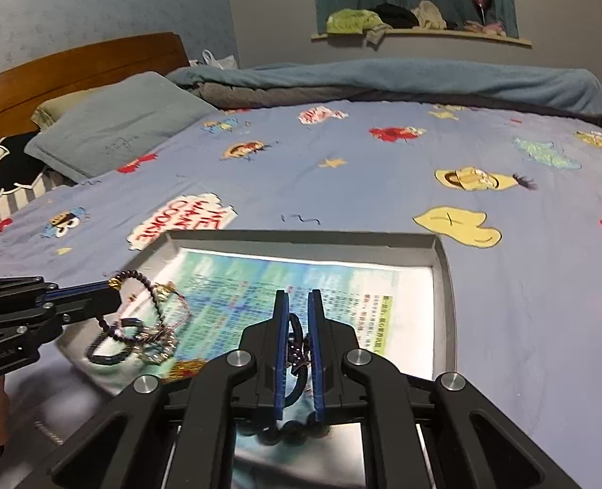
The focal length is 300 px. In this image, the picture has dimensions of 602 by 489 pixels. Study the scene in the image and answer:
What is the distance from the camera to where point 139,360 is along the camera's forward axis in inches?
8.25

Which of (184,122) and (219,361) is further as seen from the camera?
(184,122)

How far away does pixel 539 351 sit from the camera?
149 mm

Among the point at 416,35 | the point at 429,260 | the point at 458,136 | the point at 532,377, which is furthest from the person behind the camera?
the point at 416,35

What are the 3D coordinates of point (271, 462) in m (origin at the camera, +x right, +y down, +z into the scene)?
(-0.015, 0.122, 0.134)

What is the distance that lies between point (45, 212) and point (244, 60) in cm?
215.1

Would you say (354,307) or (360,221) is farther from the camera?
(360,221)

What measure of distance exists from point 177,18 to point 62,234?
1.782 metres

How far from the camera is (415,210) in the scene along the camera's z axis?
1.093ft

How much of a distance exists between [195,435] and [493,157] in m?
0.558

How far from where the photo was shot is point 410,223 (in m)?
0.314

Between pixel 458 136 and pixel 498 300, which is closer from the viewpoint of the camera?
pixel 498 300

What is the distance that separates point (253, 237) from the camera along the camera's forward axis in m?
0.290

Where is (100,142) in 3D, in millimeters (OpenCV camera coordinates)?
(-598, -295, 708)

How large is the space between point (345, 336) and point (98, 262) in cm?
38.4

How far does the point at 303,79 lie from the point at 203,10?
1.416 metres

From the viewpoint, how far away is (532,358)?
0.147 m

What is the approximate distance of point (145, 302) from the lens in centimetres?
27.2

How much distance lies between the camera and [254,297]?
0.257 metres

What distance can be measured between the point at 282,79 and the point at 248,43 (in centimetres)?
143.6

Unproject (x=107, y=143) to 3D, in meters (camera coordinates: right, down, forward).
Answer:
(-0.575, -0.292, 0.716)

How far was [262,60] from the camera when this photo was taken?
6.774 feet

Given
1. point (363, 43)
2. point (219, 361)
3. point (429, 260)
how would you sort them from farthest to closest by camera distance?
1. point (363, 43)
2. point (429, 260)
3. point (219, 361)
